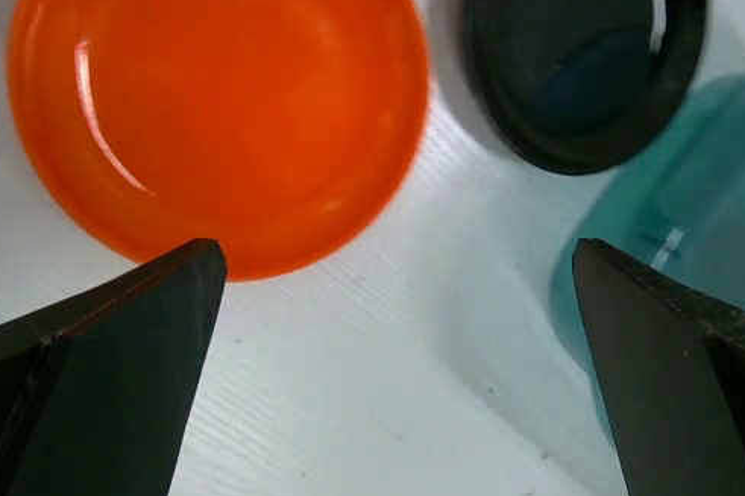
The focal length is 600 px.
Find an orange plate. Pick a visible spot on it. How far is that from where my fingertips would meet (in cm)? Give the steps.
Where the fingertips would meet: pixel (395, 250), depth ≈ 14.9 cm
Orange plate: pixel (220, 55), depth ≈ 22.6 cm
Forward = object depth − fingertip depth = 22.6 − 14.9 = 7.7 cm
Right of the fingertips ≈ -7.0 cm
Down from the fingertips ≈ -6.6 cm
Straight-line distance = √(forward² + right² + down²) = √(7.7² + (-7.0)² + (-6.6)²) = 12.3 cm
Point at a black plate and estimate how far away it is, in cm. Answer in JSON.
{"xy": [584, 14], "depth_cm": 29.0}
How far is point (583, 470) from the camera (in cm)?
37.7
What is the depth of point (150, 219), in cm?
22.6
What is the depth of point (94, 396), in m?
0.092
